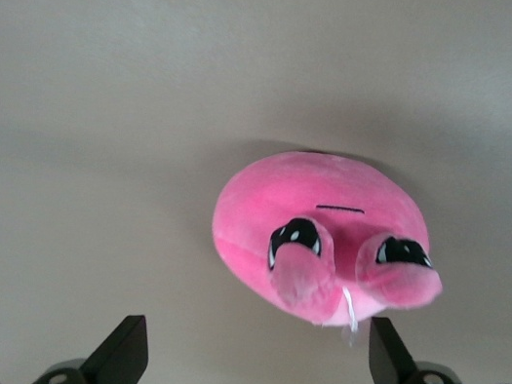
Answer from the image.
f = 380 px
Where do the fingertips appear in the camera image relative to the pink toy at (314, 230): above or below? Below
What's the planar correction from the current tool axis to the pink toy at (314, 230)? Right 30 millimeters; up 34 millimeters
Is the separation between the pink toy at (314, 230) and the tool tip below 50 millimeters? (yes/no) No
